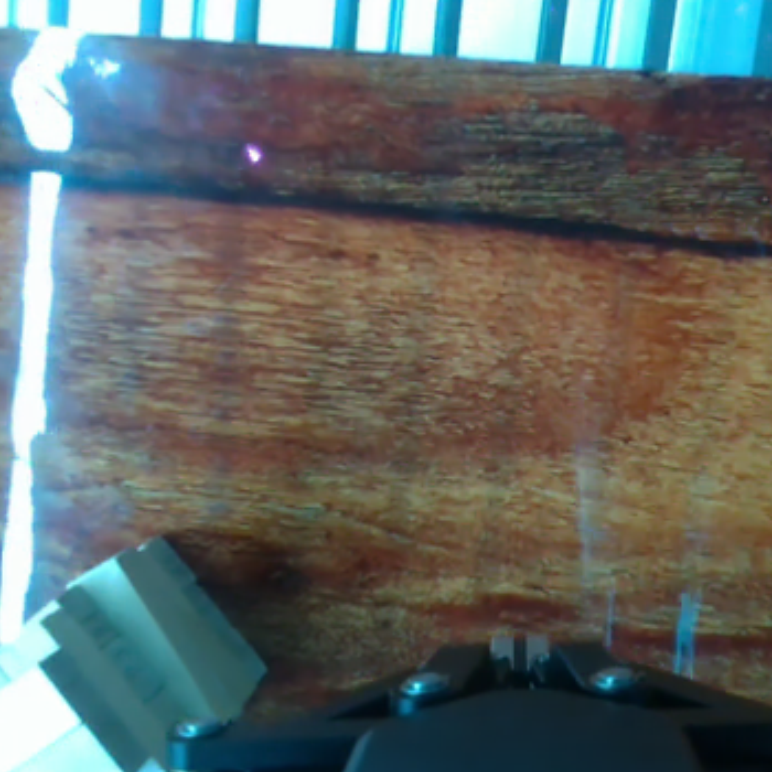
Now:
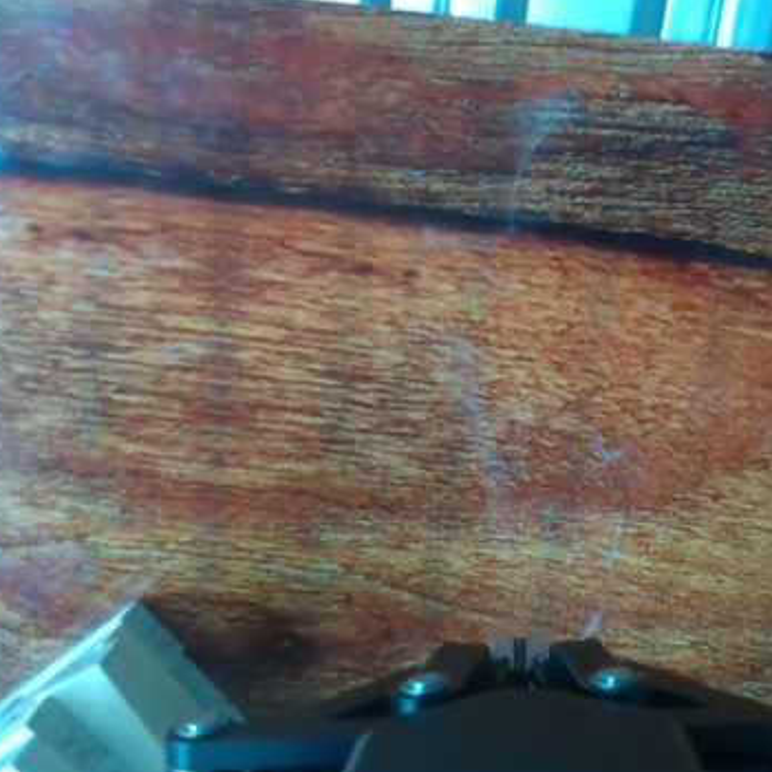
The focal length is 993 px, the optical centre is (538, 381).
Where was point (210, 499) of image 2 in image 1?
[219, 448]
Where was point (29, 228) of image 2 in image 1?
[87, 229]
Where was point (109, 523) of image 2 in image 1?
[139, 470]
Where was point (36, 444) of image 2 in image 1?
[85, 403]
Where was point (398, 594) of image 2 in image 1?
[368, 529]
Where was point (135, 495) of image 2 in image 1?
[161, 445]
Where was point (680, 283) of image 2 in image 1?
[586, 258]
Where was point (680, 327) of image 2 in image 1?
[588, 294]
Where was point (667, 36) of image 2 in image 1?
[565, 62]
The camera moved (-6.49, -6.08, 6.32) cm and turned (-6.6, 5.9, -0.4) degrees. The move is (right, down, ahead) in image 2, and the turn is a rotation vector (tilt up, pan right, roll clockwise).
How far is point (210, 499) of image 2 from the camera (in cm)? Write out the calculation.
In image 1: (219, 448)
Lens distortion: small
Corrected for the turn = (219, 448) rotated by (6.6, -5.9, 0.4) degrees = (102, 331)
Shift in y = 331 − 499 = -168 px
Pixels from centre = 331 − 381 = -50 px
Depth = (focal length × move down − pixels from centre × move ahead) ÷ shift = (993 × (-6.08) − (-50) × 6.32) ÷ (-168) = (-6037.44 − (-316)) ÷ (-168) = -5721.44 ÷ (-168) = 34.1 cm
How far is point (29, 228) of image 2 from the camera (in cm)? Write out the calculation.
In image 1: (87, 229)
Lens distortion: small
Corrected for the turn = (87, 229) rotated by (6.6, -5.9, 0.4) degrees = (-55, 93)
Shift in y = 93 − 228 = -135 px
Pixels from centre = 93 − 381 = -288 px
Depth = (focal length × move down − pixels from centre × move ahead) ÷ shift = (993 × (-6.08) − (-288) × 6.32) ÷ (-135) = (-6037.44 − (-1820.16)) ÷ (-135) = -4217.28 ÷ (-135) = 31.2 cm
